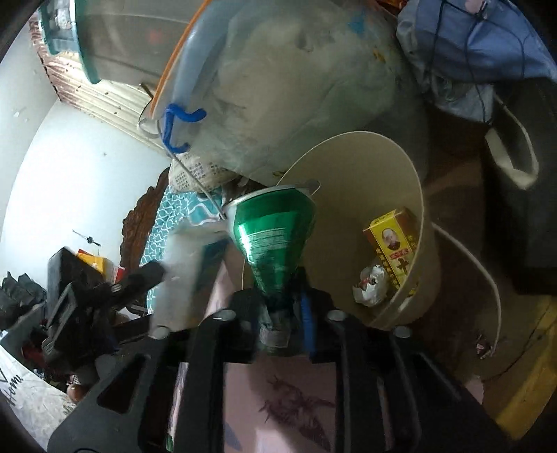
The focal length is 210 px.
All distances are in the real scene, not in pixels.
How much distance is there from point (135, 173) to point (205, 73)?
249.9 cm

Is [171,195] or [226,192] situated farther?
[171,195]

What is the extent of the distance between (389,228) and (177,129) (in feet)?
1.096

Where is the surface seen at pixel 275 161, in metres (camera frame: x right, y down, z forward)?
(-0.005, -0.110, 0.367)

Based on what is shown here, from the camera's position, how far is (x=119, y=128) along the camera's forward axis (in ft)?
6.049

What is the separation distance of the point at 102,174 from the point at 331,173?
2.689 meters

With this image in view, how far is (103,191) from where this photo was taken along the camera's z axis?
1848 millimetres

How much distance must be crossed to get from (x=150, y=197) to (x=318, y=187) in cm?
238.9

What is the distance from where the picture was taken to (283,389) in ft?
0.434

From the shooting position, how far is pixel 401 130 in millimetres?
258

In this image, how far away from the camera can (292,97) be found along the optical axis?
21.0cm

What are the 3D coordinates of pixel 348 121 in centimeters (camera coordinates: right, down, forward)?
(8.4, -12.3, 22.7)

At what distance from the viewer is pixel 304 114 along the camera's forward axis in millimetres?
231

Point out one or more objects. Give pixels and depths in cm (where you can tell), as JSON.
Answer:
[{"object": "yellow box", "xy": [393, 247], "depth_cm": 24.1}, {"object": "crumpled wrapper", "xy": [371, 282]}, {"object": "green foil cup", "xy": [275, 237], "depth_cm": 10.9}]

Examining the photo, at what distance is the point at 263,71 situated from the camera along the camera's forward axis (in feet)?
0.595

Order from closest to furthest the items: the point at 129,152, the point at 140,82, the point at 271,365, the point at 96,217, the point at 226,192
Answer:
the point at 271,365 → the point at 140,82 → the point at 226,192 → the point at 96,217 → the point at 129,152

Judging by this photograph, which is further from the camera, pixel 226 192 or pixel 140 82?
pixel 226 192

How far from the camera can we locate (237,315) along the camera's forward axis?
0.276 feet
